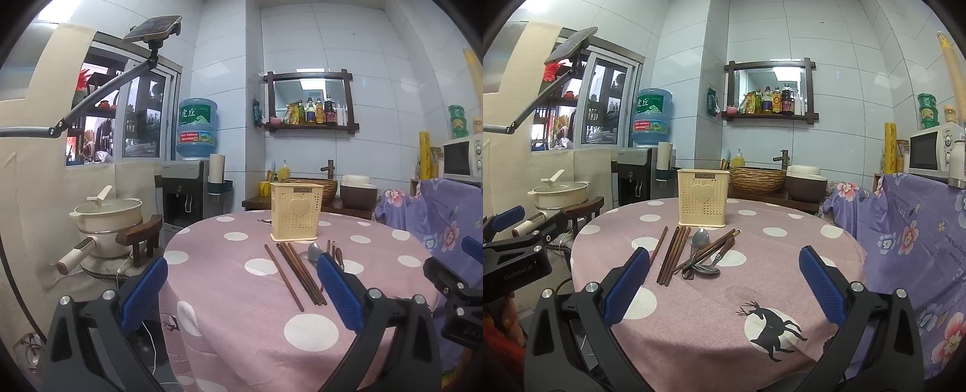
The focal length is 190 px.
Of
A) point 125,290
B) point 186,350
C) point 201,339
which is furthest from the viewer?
point 186,350

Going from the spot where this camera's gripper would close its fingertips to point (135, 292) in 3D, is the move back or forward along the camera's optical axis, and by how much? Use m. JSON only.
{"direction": "back", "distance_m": 0.062}

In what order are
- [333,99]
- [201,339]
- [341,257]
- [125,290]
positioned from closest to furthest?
[125,290] → [201,339] → [341,257] → [333,99]

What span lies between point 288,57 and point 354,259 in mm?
1711

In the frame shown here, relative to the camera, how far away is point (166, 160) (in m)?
1.225

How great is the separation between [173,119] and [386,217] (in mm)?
1507

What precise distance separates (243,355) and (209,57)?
1715 millimetres

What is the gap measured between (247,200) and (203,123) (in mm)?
565

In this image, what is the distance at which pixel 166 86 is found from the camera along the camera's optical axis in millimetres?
1075

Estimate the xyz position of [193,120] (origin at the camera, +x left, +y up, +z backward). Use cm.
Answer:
(29.6, 50.1, -101.7)

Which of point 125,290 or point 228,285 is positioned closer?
point 125,290

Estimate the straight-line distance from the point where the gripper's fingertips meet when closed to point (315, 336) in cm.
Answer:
15.9

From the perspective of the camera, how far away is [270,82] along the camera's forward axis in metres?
1.353

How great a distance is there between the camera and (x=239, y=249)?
43.8cm

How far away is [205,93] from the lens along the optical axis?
1.220 meters

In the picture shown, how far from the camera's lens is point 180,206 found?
3.693 feet

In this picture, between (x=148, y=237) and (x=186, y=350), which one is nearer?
(x=186, y=350)

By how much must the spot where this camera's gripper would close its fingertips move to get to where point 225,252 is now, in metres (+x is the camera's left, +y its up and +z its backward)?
(0.040, -0.082, -0.290)

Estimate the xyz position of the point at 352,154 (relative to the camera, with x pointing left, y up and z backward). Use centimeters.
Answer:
(-85.5, 37.1, -122.7)

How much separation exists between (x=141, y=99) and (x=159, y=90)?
0.525ft

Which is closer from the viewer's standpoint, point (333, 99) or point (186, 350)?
point (186, 350)

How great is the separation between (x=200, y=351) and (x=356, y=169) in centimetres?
148.2

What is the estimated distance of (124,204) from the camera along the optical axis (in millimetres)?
685

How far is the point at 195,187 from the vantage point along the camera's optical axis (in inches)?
40.37

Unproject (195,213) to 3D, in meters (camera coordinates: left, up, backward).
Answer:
(0.276, -0.065, -1.072)

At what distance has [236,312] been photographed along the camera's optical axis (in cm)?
22.4

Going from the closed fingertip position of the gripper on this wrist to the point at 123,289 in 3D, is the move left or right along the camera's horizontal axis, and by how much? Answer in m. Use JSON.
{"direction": "left", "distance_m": 0.057}
